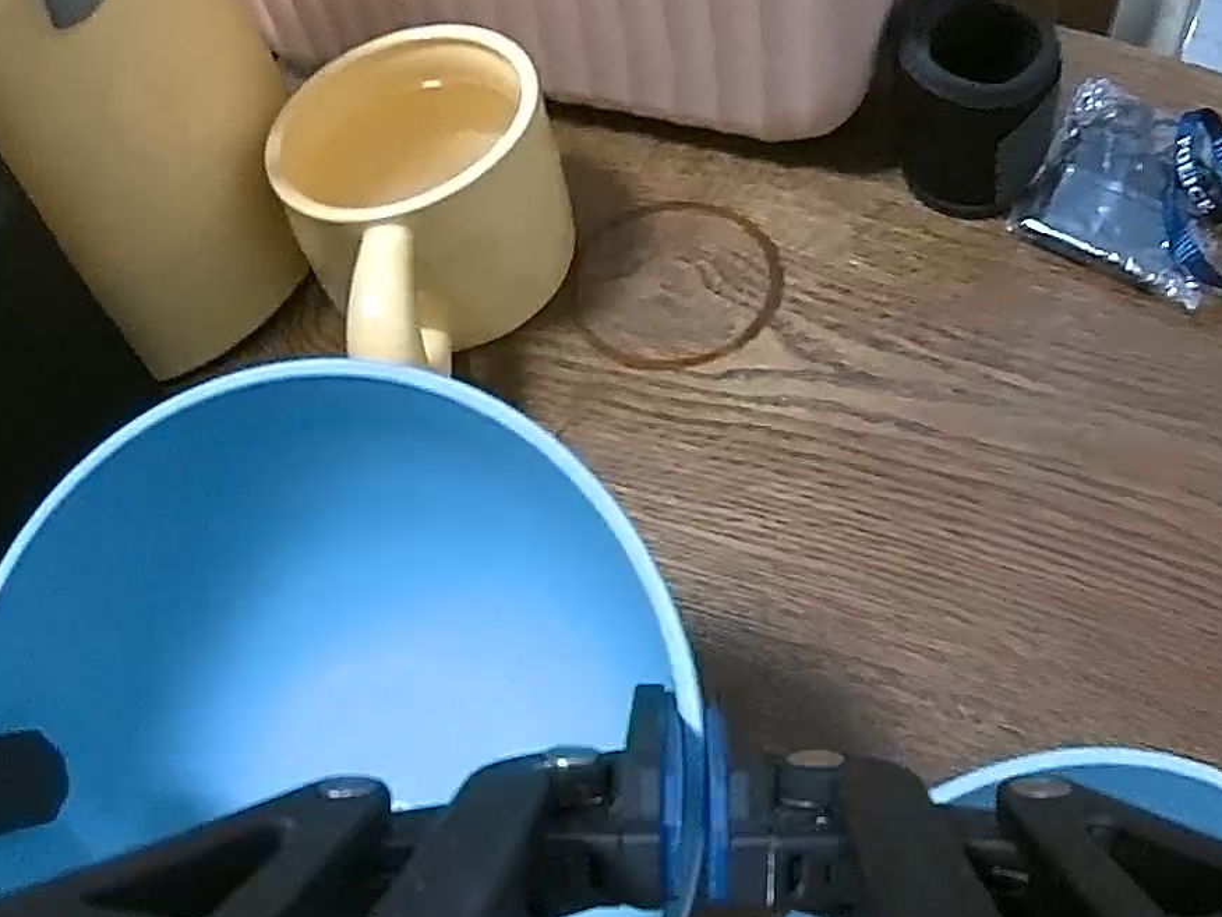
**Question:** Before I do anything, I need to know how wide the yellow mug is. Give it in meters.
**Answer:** 0.089 m

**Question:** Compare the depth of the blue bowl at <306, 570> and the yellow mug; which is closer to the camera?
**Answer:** the blue bowl

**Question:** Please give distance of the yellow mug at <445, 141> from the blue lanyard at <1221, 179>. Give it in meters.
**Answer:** 0.297 m

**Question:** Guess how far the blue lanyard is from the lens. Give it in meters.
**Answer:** 0.356 m

